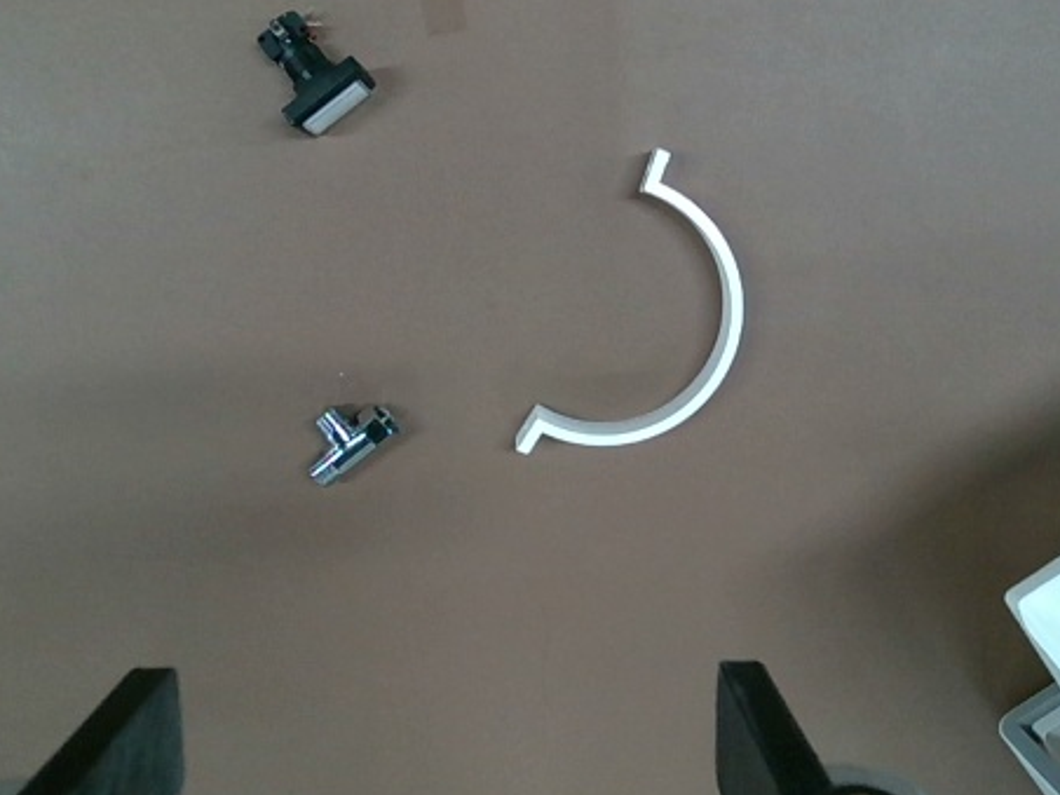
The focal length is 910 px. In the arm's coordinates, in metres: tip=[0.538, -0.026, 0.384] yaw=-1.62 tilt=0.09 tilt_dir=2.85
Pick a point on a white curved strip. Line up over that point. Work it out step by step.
White curved strip: pixel (601, 435)
Where the gripper would land: (507, 334)
Offset right in the image ≈ 0.055 m
Offset up in the image ≈ -0.059 m
Image right, in the arm's axes = (cos(yaw), sin(yaw)) = (cos(-1.62), sin(-1.62)) = (-0.049, -0.999)
Image up, in the arm's axes = (-sin(yaw), cos(yaw)) = (0.999, -0.049)
Move = offset right · image right + offset up · image up = 0.055 · (-0.049, -0.999) + (-0.059) · (0.999, -0.049) = (-0.062, -0.052) m
New position = tip + move = (0.538, -0.026) + (-0.062, -0.052) = (0.476, -0.078) m
Length of the move = √((-0.062)² + (-0.052)²) = 0.081 m
Lined up before moving (within 0.02 m)? 0.081 ≥ 0.02, so no
